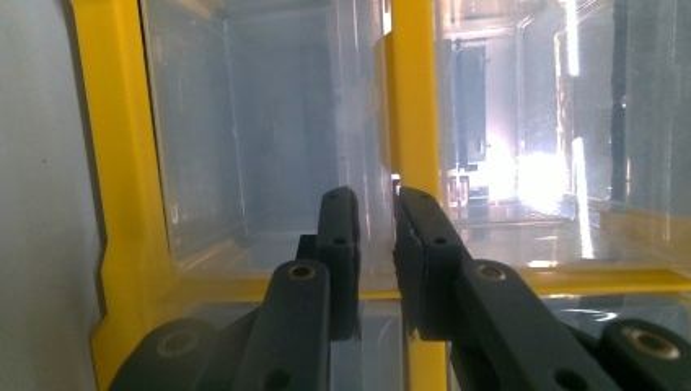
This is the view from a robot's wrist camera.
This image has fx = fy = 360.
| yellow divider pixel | <414, 90> |
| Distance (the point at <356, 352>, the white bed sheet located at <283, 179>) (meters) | Not in view. |
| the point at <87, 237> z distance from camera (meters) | 0.114 |
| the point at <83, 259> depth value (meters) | 0.116 |
